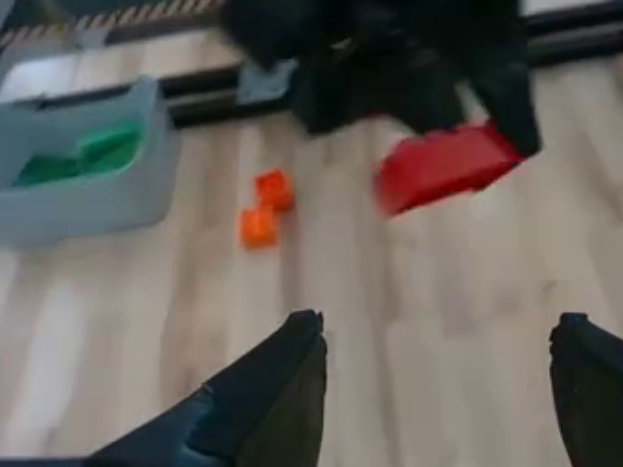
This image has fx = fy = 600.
<question>If the arm must approach the red block at (440, 164) from the side without crossing over the small orange block at (272, 184) in the image, should it come from the right or left?
Options: left | right</question>
<answer>right</answer>
<question>Does the red block at (440, 164) appear somewhere other than left of the photo's centre?
Options: yes | no</question>
<answer>yes</answer>
